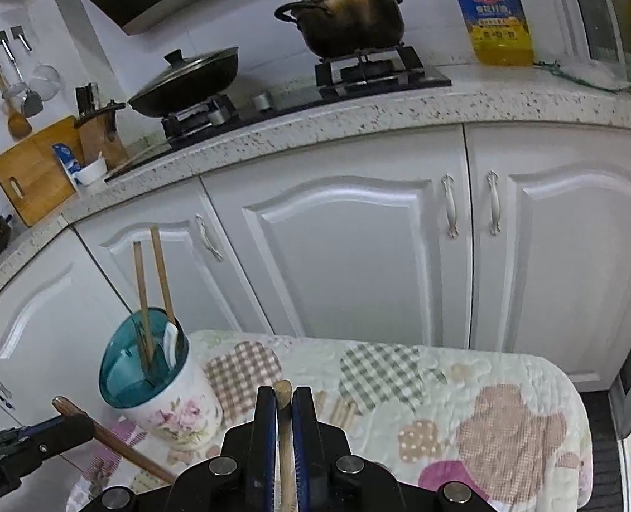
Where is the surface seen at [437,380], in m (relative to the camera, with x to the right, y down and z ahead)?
(0.136, 0.130, 0.342)

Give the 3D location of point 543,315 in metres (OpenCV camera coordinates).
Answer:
(0.447, 0.093, 0.558)

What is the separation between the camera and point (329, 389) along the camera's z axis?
374 mm

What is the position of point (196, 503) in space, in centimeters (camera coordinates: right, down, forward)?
(-2.5, 5.2, 5.6)

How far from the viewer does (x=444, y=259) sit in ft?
1.828

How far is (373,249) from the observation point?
0.583m

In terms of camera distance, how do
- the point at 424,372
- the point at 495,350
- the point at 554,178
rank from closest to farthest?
the point at 424,372
the point at 554,178
the point at 495,350

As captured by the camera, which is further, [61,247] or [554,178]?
[61,247]

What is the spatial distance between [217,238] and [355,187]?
0.941 ft

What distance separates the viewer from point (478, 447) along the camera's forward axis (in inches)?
10.42

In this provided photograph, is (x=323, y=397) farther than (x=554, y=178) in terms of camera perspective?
No

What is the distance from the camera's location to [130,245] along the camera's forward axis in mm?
719

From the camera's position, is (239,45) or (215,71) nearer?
(215,71)

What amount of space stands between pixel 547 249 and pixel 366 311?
369 mm

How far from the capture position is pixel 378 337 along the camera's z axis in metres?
0.706

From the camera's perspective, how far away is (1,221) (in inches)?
29.08

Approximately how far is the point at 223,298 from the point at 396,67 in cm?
64.6

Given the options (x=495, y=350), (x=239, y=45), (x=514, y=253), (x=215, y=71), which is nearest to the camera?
(x=514, y=253)

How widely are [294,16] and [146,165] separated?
433 mm

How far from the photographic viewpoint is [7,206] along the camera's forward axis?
0.840 m

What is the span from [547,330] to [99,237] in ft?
3.395

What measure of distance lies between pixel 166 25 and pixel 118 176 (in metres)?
0.646

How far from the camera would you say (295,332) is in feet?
2.500
